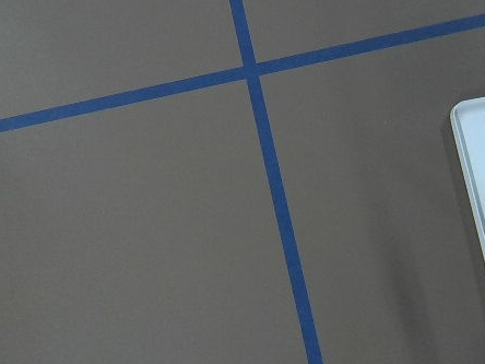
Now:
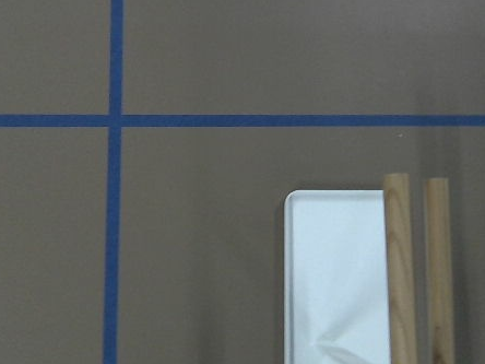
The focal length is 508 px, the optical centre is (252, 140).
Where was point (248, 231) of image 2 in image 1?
[416, 155]
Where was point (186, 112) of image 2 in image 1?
[321, 46]
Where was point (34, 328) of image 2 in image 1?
[222, 290]
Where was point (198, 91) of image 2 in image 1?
[328, 21]
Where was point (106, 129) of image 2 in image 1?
[244, 82]
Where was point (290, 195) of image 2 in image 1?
[454, 108]
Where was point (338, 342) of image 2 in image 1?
out of view
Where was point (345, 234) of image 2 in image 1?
out of view
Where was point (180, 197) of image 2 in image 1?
[336, 134]
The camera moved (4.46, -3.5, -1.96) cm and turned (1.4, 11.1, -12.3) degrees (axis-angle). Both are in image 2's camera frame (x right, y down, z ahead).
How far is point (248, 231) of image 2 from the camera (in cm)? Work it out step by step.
Match in image 1: (416, 155)
Lens distortion: small
Without the rotation = (416, 155) rotated by (-1.4, -11.1, 12.3) degrees = (306, 189)
Disparity in x = 306 - 248 = 58 px
Pixels from centre = 306 - 252 = 54 px
Depth = (focal length × move right - pixels from centre × move ahead) / disparity = (508 × 4.46 - 54 × (-1.96)) / 58 = (2265.68 - (-105.84)) / 58 = 2371.52 / 58 = 40.9 cm
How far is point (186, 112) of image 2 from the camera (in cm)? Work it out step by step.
Match in image 1: (321, 46)
Lens distortion: small
Without the rotation = (321, 46) rotated by (-1.4, -11.1, 12.3) degrees = (240, 66)
Disparity in x = 240 - 186 = 54 px
Pixels from centre = 240 - 252 = -12 px
Depth = (focal length × move right - pixels from centre × move ahead) / disparity = (508 × 4.46 - (-12) × (-1.96)) / 54 = (2265.68 - 23.52) / 54 = 2242.16 / 54 = 41.5 cm
